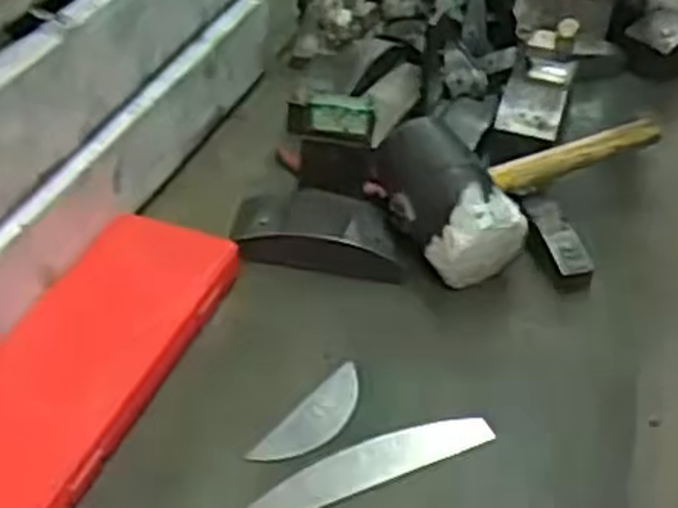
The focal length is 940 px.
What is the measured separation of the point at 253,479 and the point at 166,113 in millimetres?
301

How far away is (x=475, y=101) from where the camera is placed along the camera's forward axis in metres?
0.874

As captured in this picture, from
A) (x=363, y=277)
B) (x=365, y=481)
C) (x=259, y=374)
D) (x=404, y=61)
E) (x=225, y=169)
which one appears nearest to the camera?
(x=365, y=481)

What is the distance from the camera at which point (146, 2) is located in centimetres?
65.7

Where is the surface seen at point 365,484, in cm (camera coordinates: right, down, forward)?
(1.5, 13.5, 55.5)

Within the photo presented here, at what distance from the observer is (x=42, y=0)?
58.7 cm

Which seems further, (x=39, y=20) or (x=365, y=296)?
(x=365, y=296)

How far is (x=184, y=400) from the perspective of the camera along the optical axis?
1.948 ft

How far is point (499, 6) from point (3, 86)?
60.5 centimetres

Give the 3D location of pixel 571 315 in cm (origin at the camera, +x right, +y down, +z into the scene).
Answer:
(16.4, 4.4, 66.8)

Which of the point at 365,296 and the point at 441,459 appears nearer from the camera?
the point at 441,459

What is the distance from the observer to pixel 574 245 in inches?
27.57

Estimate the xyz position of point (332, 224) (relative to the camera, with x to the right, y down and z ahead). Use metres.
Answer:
(-0.004, -0.022, 0.685)

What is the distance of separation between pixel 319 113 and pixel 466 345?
192 mm

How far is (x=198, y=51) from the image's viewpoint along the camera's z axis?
0.772 meters

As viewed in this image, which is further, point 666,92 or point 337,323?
point 666,92

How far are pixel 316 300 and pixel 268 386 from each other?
0.271ft

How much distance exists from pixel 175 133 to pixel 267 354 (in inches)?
8.37

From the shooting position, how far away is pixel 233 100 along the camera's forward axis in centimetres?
86.9

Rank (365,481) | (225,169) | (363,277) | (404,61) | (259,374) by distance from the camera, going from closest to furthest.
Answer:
(365,481) < (259,374) < (363,277) < (225,169) < (404,61)

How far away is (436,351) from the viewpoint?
0.655m

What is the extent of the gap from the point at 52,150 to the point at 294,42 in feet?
1.323

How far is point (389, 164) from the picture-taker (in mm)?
685
